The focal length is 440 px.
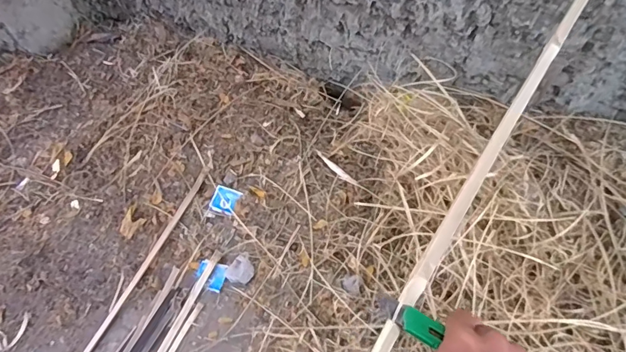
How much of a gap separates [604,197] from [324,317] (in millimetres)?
629

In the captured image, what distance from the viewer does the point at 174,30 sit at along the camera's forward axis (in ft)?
3.817

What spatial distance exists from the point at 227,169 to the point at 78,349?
0.473 m

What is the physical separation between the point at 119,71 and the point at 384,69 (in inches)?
26.72

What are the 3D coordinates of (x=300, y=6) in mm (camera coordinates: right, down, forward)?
(-28, -395, 1027)

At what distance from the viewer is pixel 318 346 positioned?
33.01 inches

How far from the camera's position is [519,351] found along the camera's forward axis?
34.7 centimetres

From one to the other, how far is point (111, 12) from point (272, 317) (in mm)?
949

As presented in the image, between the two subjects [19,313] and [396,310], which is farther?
[19,313]

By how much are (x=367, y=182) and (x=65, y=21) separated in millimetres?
934

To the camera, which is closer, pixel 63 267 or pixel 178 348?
pixel 178 348

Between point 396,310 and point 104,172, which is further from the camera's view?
point 104,172

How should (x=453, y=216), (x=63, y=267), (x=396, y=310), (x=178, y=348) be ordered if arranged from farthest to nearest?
1. (x=63, y=267)
2. (x=178, y=348)
3. (x=453, y=216)
4. (x=396, y=310)

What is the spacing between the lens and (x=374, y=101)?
0.991 metres

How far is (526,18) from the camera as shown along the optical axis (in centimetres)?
89.1

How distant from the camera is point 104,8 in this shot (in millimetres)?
1233

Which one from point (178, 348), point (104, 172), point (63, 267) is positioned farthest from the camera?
point (104, 172)

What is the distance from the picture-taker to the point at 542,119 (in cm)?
102.7

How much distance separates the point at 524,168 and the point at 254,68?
0.697 m

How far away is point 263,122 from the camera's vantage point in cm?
109.6

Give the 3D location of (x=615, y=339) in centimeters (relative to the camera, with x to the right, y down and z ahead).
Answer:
(56.1, 30.3, 81.9)

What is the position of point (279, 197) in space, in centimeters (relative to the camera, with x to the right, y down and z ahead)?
(-7.5, 4.9, 100.3)

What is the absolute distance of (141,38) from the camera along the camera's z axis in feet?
3.815
